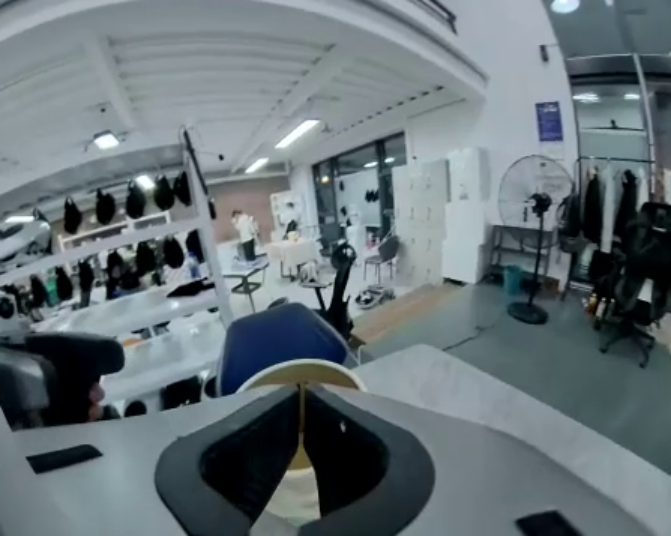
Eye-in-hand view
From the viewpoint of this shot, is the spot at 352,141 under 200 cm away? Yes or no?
No
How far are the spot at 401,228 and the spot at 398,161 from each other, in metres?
1.534 m
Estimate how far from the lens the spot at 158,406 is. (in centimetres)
107.4 cm
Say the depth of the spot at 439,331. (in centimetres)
193.1 cm
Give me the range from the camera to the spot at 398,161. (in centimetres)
417.2 cm
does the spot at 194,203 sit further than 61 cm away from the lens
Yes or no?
Yes
